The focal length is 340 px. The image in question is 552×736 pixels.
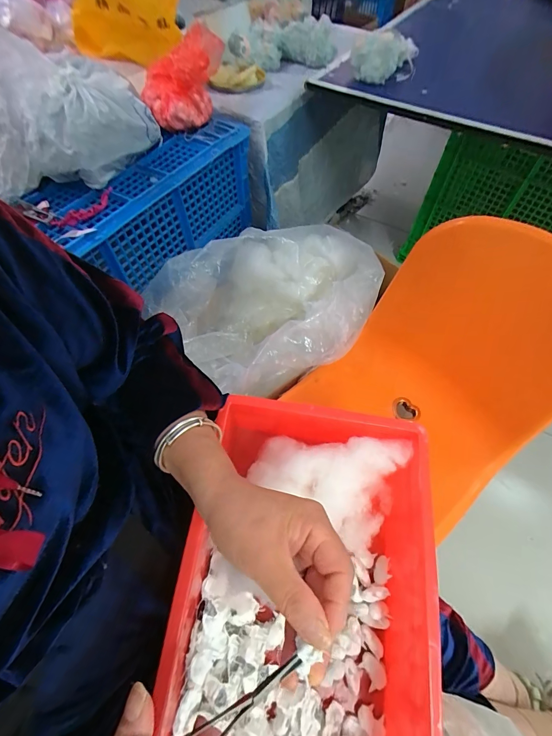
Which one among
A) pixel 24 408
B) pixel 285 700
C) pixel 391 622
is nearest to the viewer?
pixel 24 408

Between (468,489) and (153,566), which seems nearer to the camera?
(153,566)

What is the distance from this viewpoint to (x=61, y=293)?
0.262 meters

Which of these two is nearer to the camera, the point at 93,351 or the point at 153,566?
the point at 93,351

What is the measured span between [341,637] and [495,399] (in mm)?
390

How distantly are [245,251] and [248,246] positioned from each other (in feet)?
0.041

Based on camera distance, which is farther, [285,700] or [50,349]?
[285,700]

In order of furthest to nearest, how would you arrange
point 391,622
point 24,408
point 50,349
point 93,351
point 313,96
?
point 313,96 → point 391,622 → point 93,351 → point 50,349 → point 24,408

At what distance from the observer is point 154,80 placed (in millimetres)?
615

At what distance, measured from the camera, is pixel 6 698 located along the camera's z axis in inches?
9.51

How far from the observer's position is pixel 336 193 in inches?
42.55

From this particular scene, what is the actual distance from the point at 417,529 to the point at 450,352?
0.976 feet

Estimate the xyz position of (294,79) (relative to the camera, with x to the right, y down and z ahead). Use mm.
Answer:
(40, -604, 702)

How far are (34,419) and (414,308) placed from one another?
53.6cm

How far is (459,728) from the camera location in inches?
13.19

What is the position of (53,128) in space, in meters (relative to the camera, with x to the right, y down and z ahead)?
(-0.316, -0.341, 0.477)

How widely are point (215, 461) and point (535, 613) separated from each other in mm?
827

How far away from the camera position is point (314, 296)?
0.681 m

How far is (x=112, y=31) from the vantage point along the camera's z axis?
2.153 feet

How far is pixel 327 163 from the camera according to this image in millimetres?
898

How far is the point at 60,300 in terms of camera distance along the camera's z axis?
26.2cm

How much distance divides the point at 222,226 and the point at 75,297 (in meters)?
0.519

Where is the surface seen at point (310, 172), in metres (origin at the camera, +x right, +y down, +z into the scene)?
(0.095, -0.535, 0.917)
